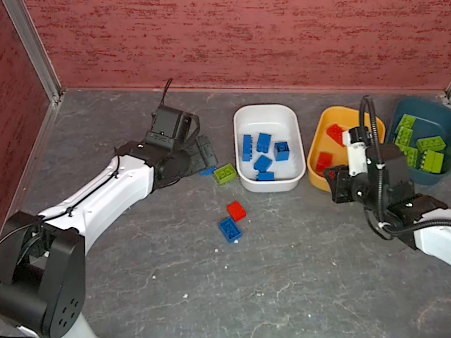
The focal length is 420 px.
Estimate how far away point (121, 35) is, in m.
1.12
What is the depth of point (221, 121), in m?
1.18
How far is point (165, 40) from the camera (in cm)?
113.3
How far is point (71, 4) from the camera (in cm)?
104.9
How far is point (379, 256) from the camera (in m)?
0.92
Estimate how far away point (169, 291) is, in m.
0.87
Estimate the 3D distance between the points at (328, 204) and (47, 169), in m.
0.71
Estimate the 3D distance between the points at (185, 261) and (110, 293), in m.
0.17
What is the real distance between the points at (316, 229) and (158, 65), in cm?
62.3
